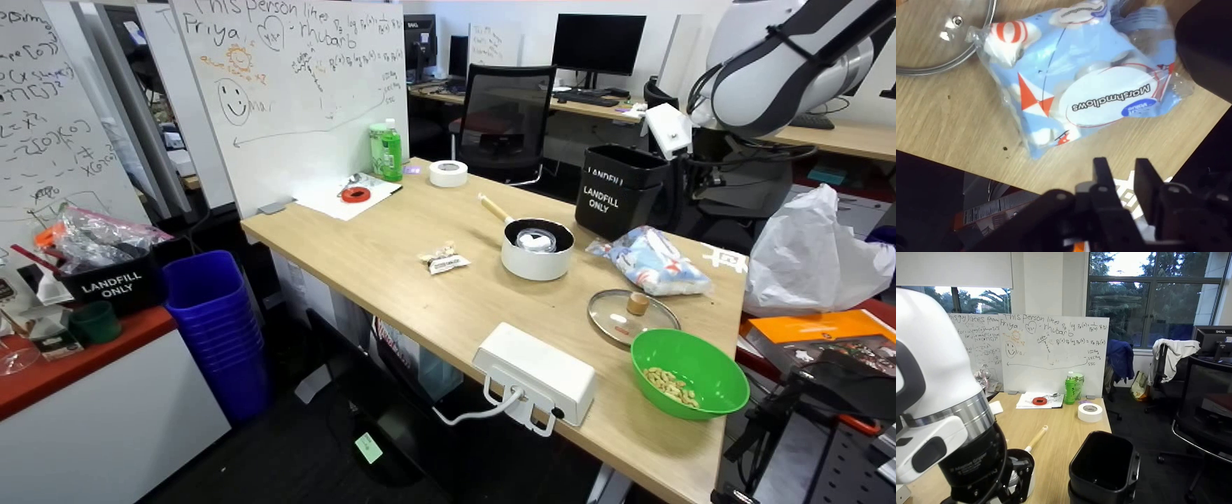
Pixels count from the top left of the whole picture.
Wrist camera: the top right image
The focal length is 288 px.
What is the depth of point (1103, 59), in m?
0.290
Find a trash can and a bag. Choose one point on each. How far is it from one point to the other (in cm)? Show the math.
Trash can: pixel (1229, 55), depth ≈ 25.8 cm
Bag: pixel (1053, 51), depth ≈ 27.3 cm
Difference across the image ≈ 15.9 cm
Depth difference = 27.3 - 25.8 = 1.5 cm
Distance = √(difference across the image² + depth difference²) = √(15.9² + 1.5²) = 16.0 cm
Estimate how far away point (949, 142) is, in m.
0.349
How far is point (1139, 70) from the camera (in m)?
0.303
